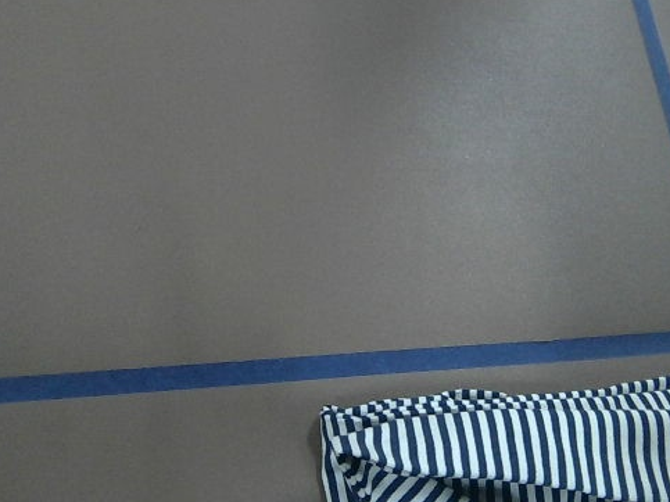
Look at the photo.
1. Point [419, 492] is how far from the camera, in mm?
275 mm
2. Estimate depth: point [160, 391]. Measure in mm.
292 mm
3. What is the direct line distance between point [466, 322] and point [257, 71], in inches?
7.0 in
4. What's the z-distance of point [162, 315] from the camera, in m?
0.304 m
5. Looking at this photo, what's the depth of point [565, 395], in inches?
11.9 in
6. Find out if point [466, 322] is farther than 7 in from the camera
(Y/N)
Y
